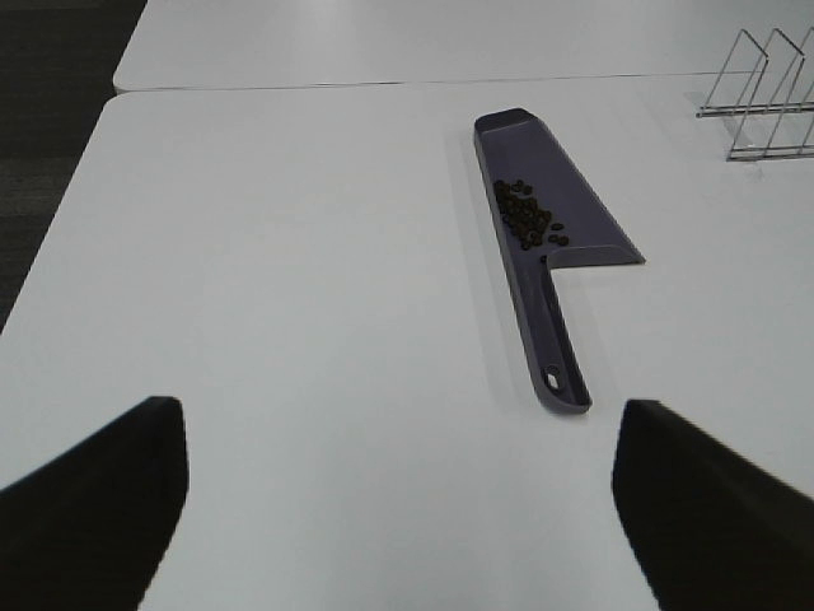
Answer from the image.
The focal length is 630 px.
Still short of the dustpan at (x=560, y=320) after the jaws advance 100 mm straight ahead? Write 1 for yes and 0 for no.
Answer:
1
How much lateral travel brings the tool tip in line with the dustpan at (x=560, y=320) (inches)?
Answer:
right: 4.4 in
